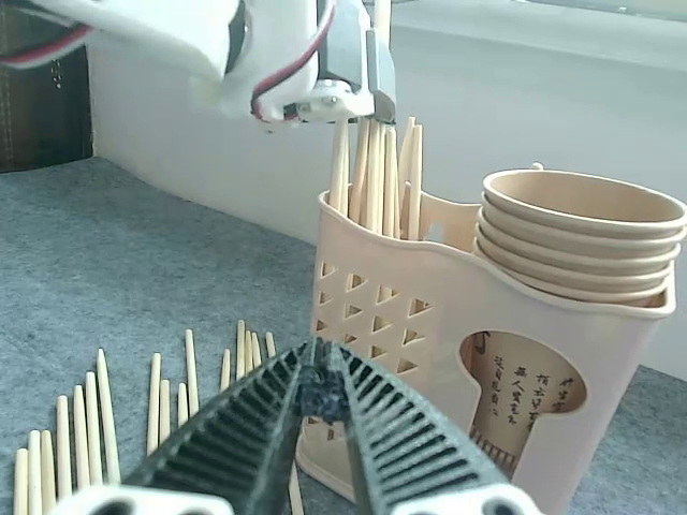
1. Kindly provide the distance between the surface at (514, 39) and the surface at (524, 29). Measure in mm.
About 10mm
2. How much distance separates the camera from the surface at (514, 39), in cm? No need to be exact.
About 40cm
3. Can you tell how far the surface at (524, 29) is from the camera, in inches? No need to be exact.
About 15in
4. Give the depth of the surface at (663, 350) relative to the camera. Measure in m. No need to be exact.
About 0.42m
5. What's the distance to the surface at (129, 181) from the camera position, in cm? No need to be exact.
About 65cm
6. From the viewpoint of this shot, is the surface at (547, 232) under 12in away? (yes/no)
Yes
